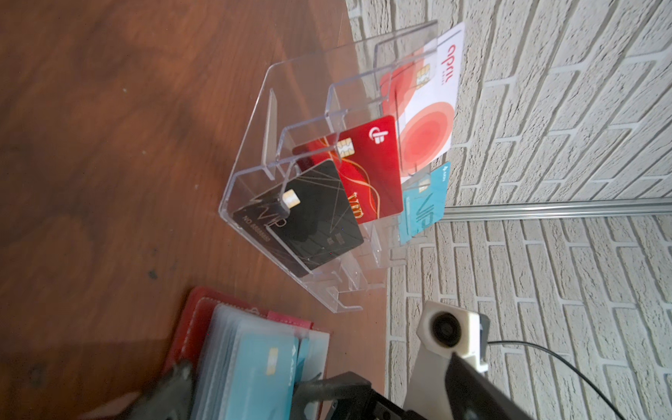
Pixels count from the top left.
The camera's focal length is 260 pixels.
Ranking point 92,410 and point 540,188 by depth, the farther comes out as point 540,188.
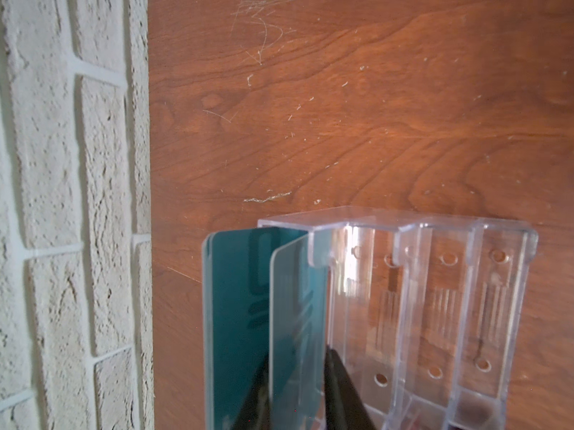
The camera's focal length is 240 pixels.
Ranking point 198,227 and point 530,400 by depth, the farther comes out as point 198,227.
